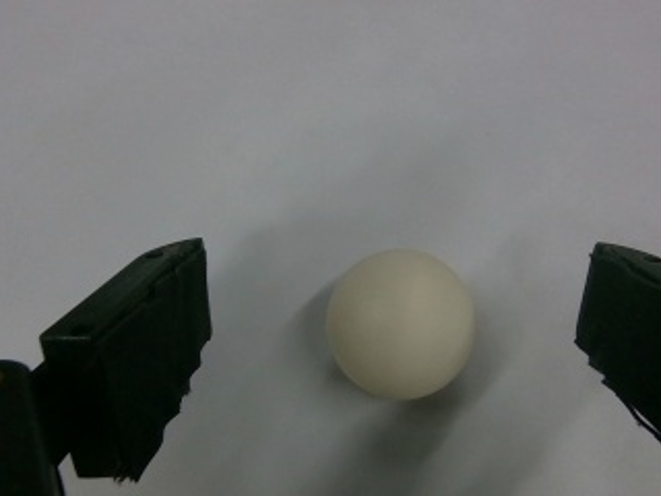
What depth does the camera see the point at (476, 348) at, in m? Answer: 0.137 m or so.
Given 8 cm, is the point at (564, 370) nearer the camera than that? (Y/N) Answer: N
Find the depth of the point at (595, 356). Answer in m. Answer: Roughly 0.088 m.
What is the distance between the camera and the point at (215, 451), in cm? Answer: I'd say 13.4 cm.
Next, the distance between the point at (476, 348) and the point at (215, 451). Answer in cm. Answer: About 8.4 cm, straight-line.
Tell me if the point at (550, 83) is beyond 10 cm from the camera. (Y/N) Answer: Y
